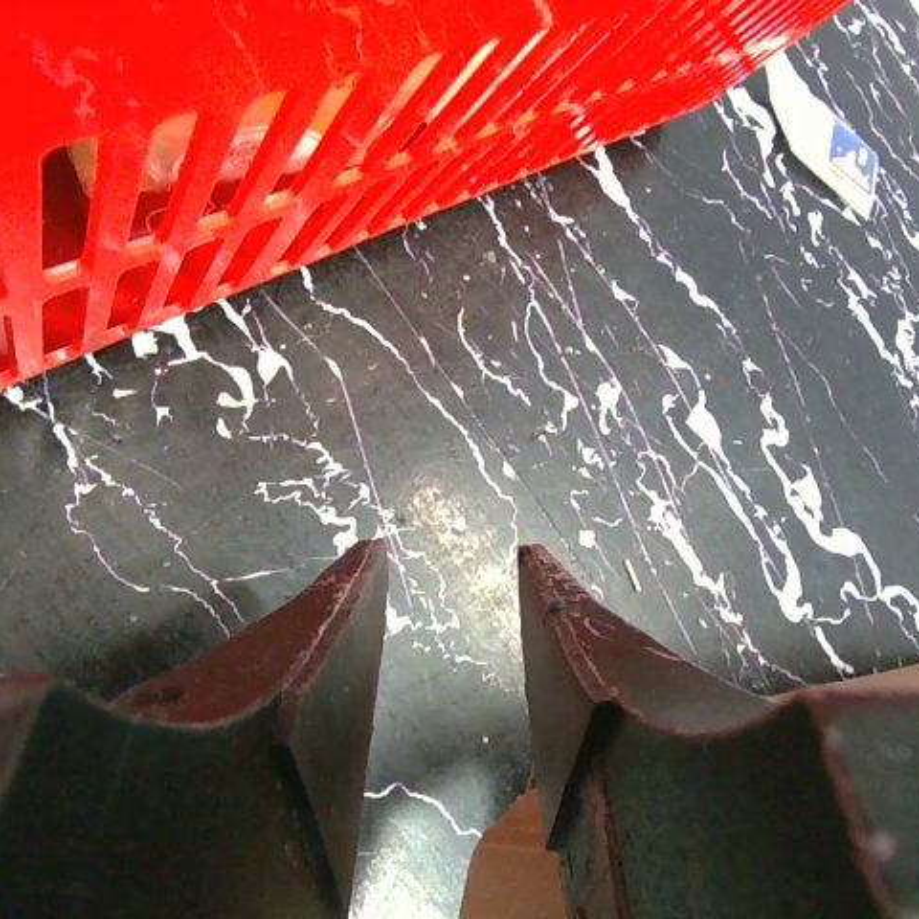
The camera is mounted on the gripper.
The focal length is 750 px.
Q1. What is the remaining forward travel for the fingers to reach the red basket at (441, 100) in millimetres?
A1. 72 mm

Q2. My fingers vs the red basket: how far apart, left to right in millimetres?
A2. left by 2 mm

